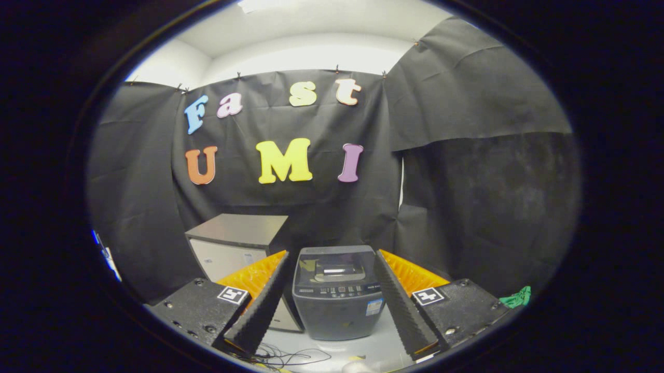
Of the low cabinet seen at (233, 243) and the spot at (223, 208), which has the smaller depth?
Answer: the low cabinet seen at (233, 243)
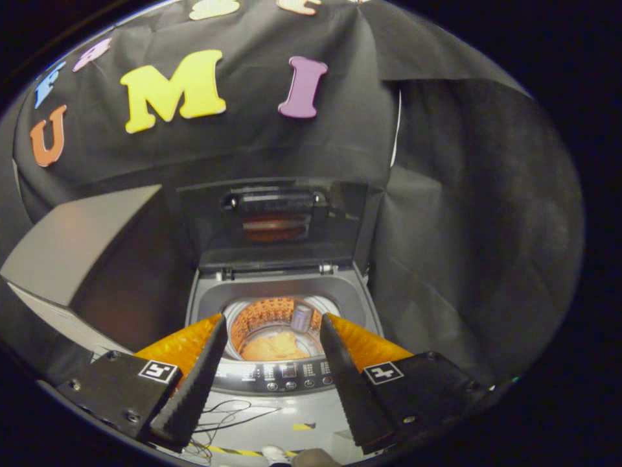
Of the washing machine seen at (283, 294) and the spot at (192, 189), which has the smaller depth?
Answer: the spot at (192, 189)
